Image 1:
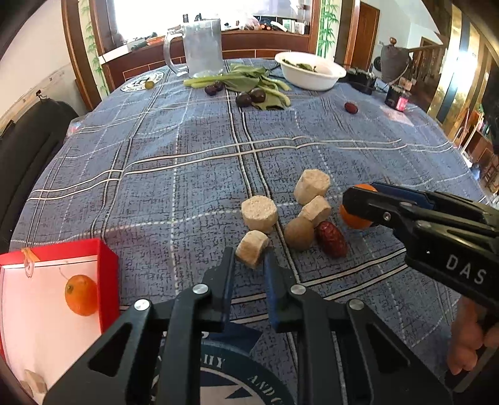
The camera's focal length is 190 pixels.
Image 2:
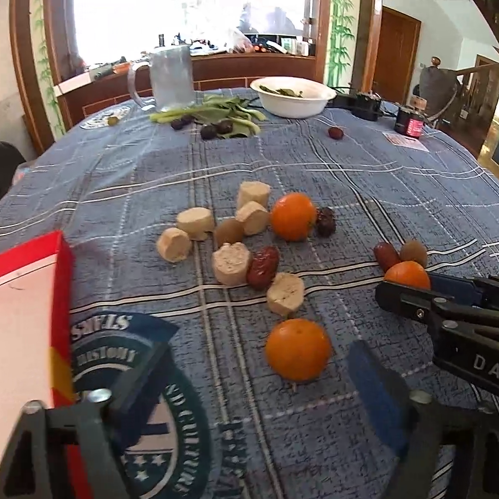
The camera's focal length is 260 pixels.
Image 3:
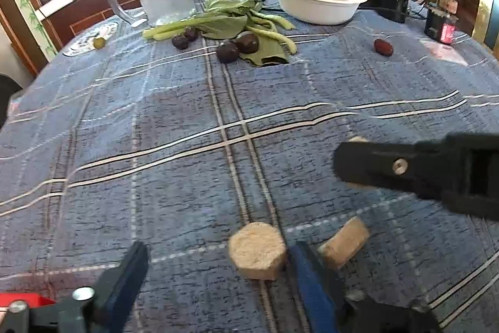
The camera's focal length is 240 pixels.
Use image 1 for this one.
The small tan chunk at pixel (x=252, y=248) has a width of 1.5 cm.
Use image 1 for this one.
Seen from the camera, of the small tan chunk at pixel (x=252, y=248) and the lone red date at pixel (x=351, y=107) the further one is the lone red date.
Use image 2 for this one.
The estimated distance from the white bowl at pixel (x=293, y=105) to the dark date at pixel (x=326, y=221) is 28.0 cm.
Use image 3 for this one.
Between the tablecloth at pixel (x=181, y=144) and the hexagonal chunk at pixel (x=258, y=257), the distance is 10.1 cm.
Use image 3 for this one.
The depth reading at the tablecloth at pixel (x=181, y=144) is 17.4 cm.
